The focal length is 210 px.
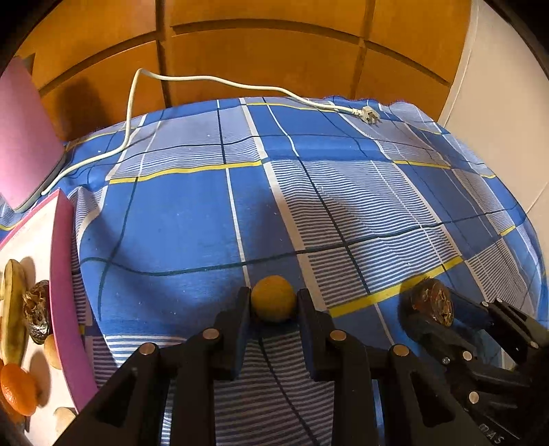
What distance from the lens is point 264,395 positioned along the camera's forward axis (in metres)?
0.084

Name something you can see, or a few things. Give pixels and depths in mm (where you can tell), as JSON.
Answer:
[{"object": "yellowed banana", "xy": [12, 309]}, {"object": "loose plug", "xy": [370, 116], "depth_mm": 300}, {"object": "small round yellow fruit", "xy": [273, 297], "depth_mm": 104}, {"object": "white power cord", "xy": [220, 81]}, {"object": "pink-rimmed tray", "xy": [63, 292]}]

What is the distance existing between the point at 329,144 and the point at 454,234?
18.6 cm

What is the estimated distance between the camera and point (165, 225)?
0.149 meters

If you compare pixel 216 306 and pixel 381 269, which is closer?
pixel 216 306

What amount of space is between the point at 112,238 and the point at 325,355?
0.539ft

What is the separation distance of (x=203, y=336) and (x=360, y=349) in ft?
0.203

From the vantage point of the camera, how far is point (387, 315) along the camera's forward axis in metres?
0.120

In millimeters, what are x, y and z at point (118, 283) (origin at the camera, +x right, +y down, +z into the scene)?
(-90, 26, 97)

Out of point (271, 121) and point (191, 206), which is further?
point (271, 121)

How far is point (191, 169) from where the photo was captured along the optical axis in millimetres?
189

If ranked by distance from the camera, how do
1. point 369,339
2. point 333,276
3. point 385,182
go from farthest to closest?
point 385,182 → point 333,276 → point 369,339

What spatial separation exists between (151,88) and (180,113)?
104 millimetres

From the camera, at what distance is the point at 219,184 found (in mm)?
180

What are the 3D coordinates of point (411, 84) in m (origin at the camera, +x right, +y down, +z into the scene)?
(0.364, -0.405, 0.347)

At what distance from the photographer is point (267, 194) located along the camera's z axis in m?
0.179

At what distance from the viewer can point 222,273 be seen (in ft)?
0.432

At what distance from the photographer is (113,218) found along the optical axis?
0.145 metres
